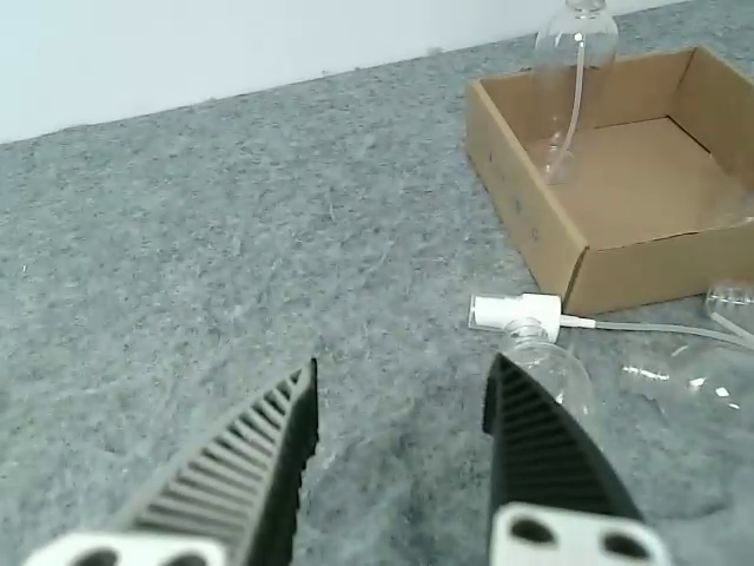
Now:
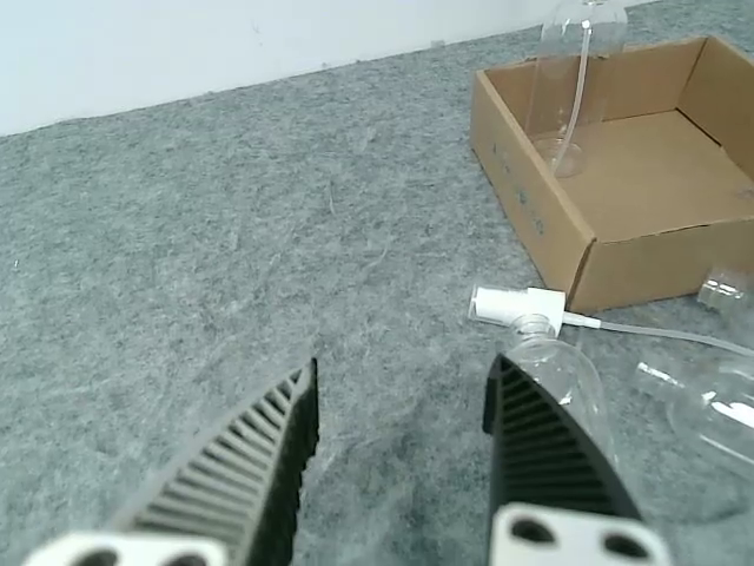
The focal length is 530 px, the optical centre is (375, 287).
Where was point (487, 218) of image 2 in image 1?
[482, 224]
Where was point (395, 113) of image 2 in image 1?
[393, 120]
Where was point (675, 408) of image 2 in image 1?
[662, 408]
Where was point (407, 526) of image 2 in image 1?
[405, 522]
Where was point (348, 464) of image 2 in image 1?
[348, 462]
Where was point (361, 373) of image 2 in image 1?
[360, 375]
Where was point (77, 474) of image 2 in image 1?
[87, 473]
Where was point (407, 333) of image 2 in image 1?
[405, 336]
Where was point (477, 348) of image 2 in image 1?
[473, 350]
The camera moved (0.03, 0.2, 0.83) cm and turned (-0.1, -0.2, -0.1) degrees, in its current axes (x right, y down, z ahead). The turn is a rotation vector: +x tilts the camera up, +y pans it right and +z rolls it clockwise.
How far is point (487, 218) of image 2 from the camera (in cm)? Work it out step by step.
Same point in image 1: (482, 224)
Lens distortion: small
Corrected for the turn = (482, 224) rotated by (0.1, 0.2, 0.1) degrees = (484, 223)
Disparity in y = 223 - 218 = 5 px, too small to triangulate
Depth ≈ 29.2 cm
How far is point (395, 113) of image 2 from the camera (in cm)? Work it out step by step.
Same point in image 1: (393, 120)
Lens distortion: small
Corrected for the turn = (393, 120) rotated by (0.1, 0.2, 0.1) degrees = (395, 119)
Disparity in y = 119 - 113 = 6 px, too small to triangulate
Depth ≈ 37.1 cm
